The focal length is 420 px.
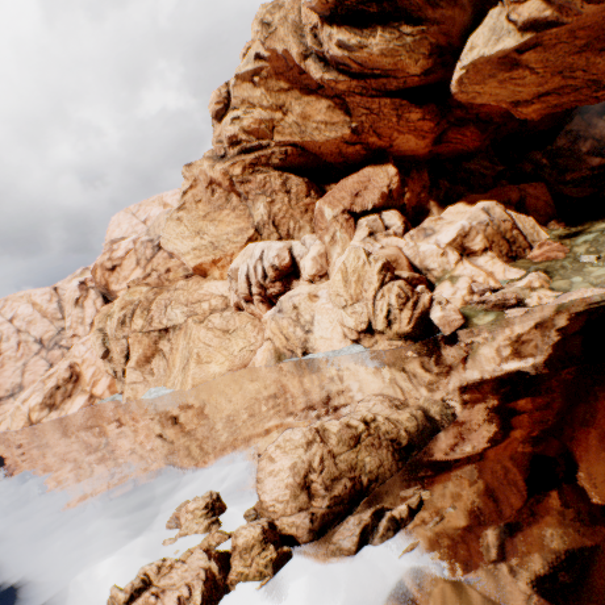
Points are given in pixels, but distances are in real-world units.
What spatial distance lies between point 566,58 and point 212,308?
139 feet

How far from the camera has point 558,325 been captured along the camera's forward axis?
25.4 meters

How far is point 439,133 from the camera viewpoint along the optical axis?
145ft

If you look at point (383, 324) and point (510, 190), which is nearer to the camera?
point (383, 324)

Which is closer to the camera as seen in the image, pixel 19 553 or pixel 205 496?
pixel 205 496

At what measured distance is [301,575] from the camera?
10.5 metres

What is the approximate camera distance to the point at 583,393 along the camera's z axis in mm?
16102

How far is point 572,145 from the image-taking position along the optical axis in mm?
58092

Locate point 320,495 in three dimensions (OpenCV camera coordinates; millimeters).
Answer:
(528, 6010, 12679)

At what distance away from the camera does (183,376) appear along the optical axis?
49.8 meters

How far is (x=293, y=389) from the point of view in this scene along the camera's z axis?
100.0ft

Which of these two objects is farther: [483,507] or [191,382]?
[191,382]

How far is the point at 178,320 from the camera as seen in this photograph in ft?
188

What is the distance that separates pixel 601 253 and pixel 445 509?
3179cm

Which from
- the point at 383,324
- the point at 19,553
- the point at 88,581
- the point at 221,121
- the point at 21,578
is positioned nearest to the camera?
the point at 88,581

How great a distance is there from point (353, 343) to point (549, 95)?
2329cm

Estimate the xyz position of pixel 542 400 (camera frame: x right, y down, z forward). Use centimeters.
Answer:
(892, 377, 1656)

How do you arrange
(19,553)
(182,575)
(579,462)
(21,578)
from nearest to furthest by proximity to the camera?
(182,575), (579,462), (21,578), (19,553)

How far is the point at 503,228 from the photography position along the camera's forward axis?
38876 millimetres

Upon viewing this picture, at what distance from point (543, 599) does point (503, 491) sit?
376cm

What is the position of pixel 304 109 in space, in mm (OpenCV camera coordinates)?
(-77, -19662, 45933)

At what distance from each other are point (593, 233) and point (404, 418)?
31.7 metres

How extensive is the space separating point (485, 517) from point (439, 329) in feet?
76.4
